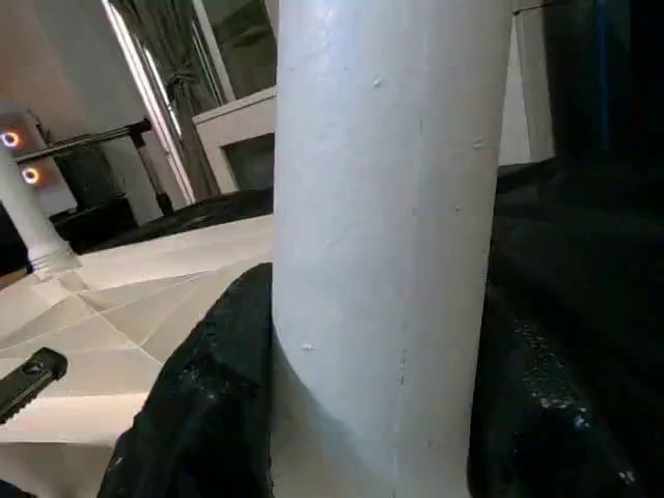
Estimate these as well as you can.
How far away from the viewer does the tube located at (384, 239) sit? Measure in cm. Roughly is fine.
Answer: Looks like 7 cm.
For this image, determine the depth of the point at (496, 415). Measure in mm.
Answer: It's roughly 72 mm from the lens.
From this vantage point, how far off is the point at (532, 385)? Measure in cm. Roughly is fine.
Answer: Its depth is about 7 cm.
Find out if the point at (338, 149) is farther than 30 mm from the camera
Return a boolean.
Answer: true
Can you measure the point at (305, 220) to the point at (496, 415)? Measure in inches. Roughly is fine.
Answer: Straight line: 2 in.
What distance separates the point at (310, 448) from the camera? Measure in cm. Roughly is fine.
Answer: It's 8 cm away.
